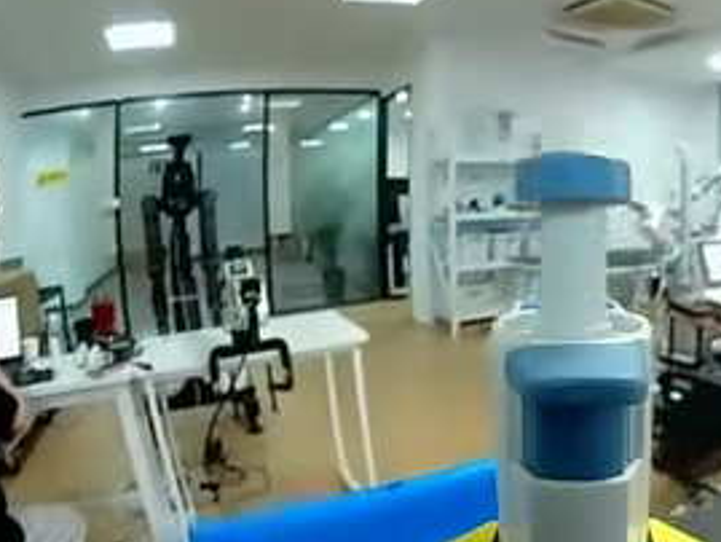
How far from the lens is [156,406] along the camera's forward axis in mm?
1665

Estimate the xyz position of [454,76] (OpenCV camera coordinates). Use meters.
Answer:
(0.722, -1.679, 4.695)

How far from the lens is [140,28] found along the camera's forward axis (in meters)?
3.987

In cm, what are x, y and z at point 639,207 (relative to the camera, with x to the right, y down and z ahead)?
(139.7, -34.1, 263.7)

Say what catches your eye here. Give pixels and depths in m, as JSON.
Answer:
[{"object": "pipette", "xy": [574, 452], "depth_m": 0.070}]

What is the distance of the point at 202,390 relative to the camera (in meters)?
3.221

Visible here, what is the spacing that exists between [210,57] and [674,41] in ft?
13.637

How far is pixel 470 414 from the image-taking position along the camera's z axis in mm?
2973

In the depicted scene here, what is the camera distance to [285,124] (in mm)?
5813

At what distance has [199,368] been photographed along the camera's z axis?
168.8 centimetres

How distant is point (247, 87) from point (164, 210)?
2.996 m

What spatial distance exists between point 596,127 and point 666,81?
1170mm

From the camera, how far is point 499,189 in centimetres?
484.8

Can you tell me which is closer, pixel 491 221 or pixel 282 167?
pixel 491 221

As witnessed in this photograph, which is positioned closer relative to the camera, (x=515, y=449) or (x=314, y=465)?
(x=515, y=449)

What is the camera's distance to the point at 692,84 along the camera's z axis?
5.361 m

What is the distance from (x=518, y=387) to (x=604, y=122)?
224.26 inches

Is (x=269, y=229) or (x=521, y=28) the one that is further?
(x=269, y=229)
